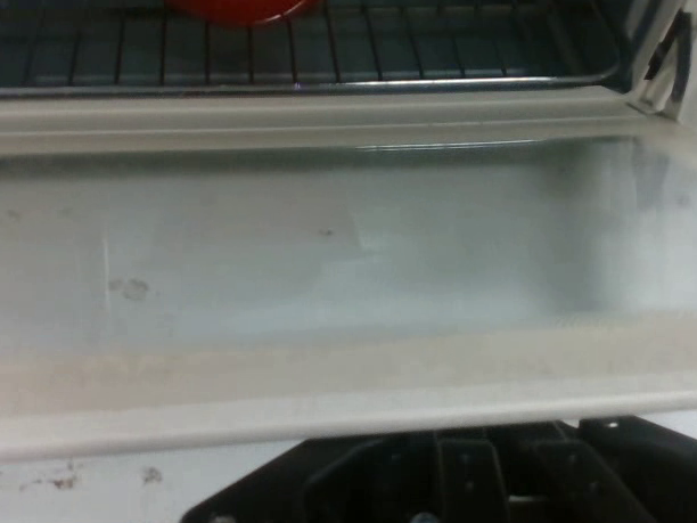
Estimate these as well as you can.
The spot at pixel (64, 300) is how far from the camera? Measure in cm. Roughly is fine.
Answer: 34 centimetres.
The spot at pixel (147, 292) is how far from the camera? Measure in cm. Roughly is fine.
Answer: 34 centimetres.
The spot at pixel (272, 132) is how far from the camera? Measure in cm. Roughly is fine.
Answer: 38 centimetres.
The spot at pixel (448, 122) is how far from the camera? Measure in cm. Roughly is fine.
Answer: 39 centimetres.
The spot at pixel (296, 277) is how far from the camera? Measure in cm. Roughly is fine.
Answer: 35 centimetres.
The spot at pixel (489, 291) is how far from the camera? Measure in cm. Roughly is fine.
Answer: 36 centimetres.
